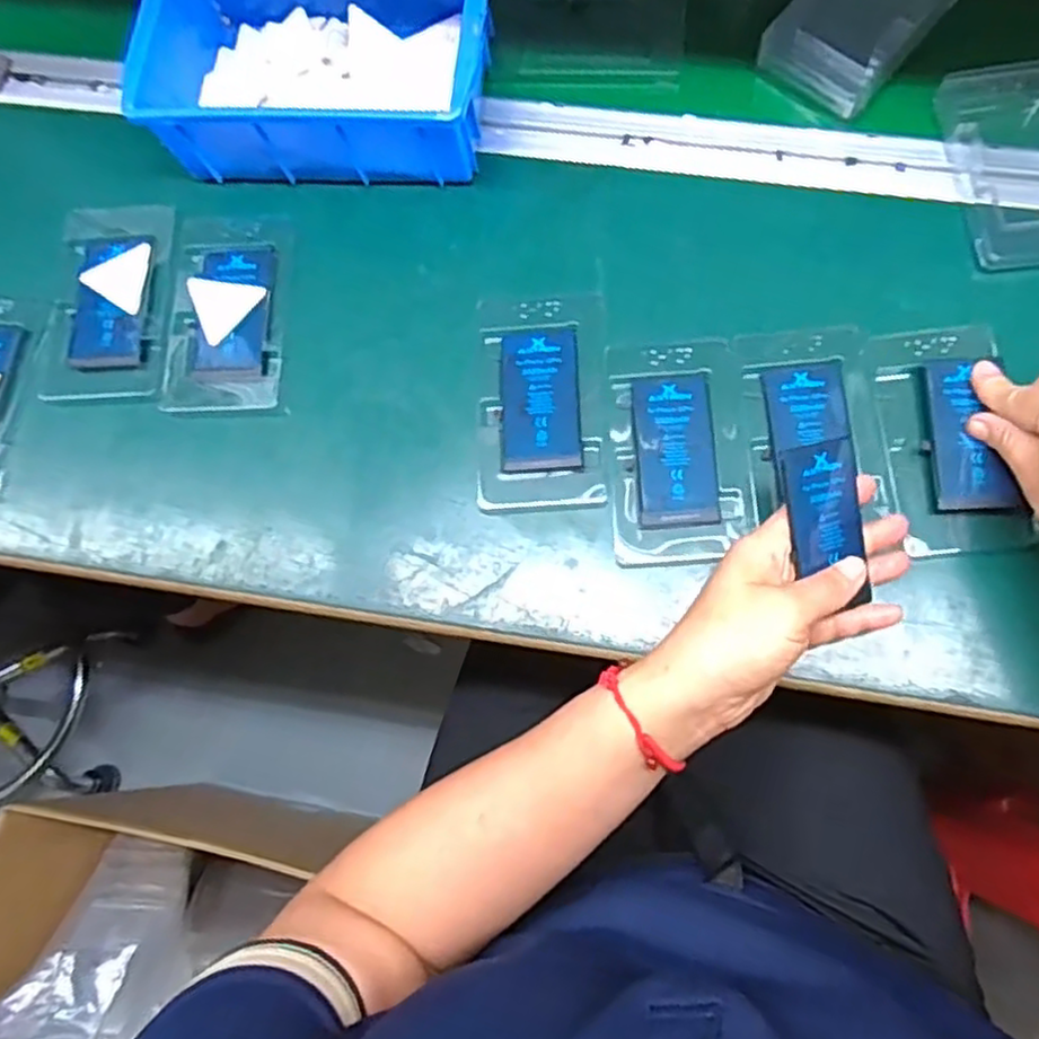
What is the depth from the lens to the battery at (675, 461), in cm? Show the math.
Edge pixels: (670, 375), (680, 528)
True size across the view ~ 8.5 cm
Apparent size = sqrt((680 - 670)**2 + (528 - 375)**2) = 153 px
Focal length ~ 780 px
Depth = focal length * true size / apparent size = 780 * 8.5 / 153 = 43.3 cm
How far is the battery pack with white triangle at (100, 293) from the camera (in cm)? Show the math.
Edge pixels: (116, 207), (98, 401)
True size across the view ~ 11.9 cm
Apparent size = sqrt((116 - 98)**2 + (401 - 207)**2) = 195 px
Depth = focal length * true size / apparent size = 780 * 11.9 / 195 = 47.6 cm
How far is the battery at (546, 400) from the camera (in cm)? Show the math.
Edge pixels: (536, 329), (542, 472)
True size across the view ~ 8.2 cm
Apparent size = sqrt((542 - 536)**2 + (472 - 329)**2) = 143 px
Depth = focal length * true size / apparent size = 780 * 8.2 / 143 = 44.7 cm
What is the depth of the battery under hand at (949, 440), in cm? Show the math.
Edge pixels: (965, 361), (981, 513)
True size across the view ~ 8.2 cm
Apparent size = sqrt((981 - 965)**2 + (513 - 361)**2) = 153 px
Depth = focal length * true size / apparent size = 780 * 8.2 / 153 = 41.8 cm
